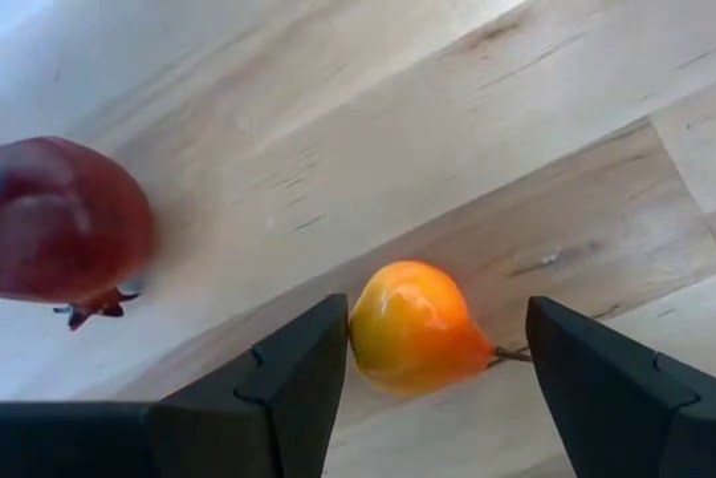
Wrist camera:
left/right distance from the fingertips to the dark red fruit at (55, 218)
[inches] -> Left by 4 inches
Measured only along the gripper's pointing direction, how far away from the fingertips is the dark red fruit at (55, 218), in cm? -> 1 centimetre
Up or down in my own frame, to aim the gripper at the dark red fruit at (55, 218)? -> Up
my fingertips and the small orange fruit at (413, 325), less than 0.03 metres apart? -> Yes
